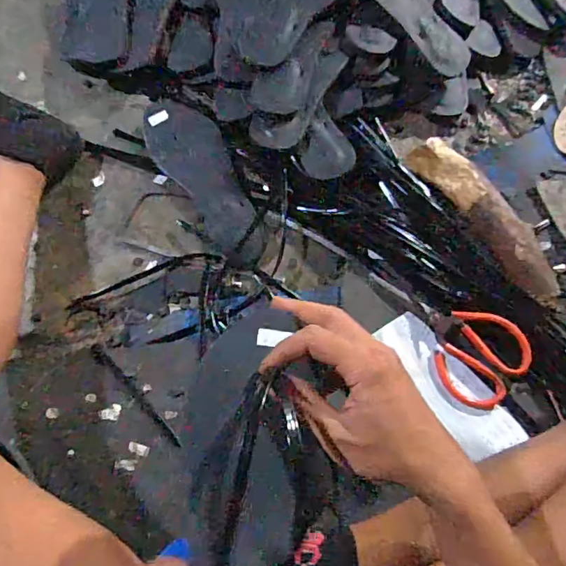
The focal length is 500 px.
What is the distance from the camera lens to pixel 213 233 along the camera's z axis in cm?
65.0

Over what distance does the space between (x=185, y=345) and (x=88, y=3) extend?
0.463m

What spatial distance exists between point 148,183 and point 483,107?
485 millimetres

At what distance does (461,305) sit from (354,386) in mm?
350

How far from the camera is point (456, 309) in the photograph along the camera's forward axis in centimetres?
61.3

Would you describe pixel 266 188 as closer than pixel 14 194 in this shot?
No

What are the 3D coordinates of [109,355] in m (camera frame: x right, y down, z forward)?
(-0.208, 0.088, 0.606)

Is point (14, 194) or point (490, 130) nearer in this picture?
point (14, 194)

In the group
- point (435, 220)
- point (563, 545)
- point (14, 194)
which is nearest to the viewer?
point (563, 545)

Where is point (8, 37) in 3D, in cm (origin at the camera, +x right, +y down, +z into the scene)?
(-37.6, -33.5, 72.4)

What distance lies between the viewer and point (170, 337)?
0.616m

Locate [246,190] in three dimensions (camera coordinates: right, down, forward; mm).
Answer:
(-46, -116, 653)

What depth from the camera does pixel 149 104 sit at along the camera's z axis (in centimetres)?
68.7

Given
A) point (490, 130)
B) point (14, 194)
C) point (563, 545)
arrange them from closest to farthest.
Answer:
point (563, 545)
point (14, 194)
point (490, 130)

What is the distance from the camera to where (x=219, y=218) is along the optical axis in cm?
65.3

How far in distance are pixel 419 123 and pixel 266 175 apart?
0.224 metres

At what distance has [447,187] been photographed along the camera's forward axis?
648mm

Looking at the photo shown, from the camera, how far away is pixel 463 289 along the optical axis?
613mm

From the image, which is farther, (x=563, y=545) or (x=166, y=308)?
(x=166, y=308)

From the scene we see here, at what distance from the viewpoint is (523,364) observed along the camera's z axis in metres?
0.590

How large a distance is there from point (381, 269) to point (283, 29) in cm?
32.7

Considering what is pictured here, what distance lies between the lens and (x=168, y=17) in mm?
687

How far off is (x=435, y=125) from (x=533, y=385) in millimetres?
370
